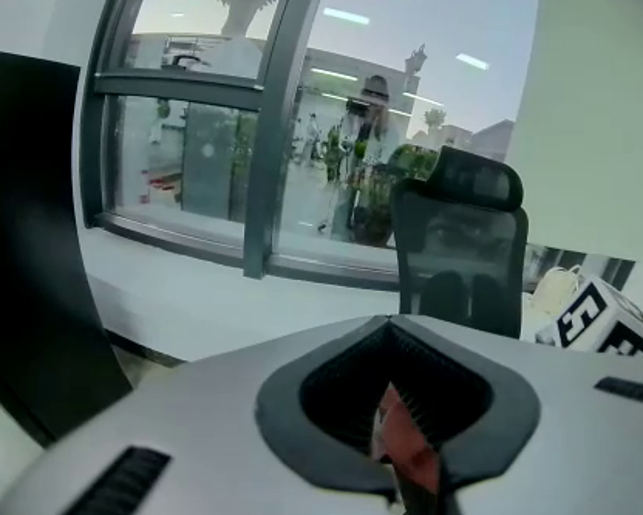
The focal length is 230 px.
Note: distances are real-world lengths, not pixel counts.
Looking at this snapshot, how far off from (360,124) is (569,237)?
114.4 cm

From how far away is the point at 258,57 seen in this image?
2.105 feet

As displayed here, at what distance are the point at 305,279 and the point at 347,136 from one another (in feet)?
1.96

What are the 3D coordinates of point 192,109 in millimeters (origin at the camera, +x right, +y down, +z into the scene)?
(-564, -560, 819)

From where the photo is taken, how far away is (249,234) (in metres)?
0.91

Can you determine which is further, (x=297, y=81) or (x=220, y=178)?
(x=220, y=178)

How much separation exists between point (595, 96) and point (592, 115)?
0.10 meters

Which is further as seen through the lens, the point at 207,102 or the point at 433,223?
the point at 207,102

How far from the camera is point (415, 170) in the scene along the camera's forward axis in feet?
2.55

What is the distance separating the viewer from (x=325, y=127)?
76.4 cm

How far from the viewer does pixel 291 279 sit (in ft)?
3.36

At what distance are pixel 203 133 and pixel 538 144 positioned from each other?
137.0 cm

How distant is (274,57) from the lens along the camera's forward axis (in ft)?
1.99

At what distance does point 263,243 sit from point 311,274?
0.23 m

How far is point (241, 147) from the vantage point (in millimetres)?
857

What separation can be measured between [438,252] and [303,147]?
604 mm

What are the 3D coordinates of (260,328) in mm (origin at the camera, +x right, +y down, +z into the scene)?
(-203, 234, 803)

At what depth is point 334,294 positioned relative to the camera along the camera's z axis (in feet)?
3.19

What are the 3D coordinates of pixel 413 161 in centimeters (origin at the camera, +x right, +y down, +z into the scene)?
(33.0, -35.0, 75.9)

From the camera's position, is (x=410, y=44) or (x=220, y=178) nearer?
(x=410, y=44)

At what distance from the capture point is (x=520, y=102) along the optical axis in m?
0.53
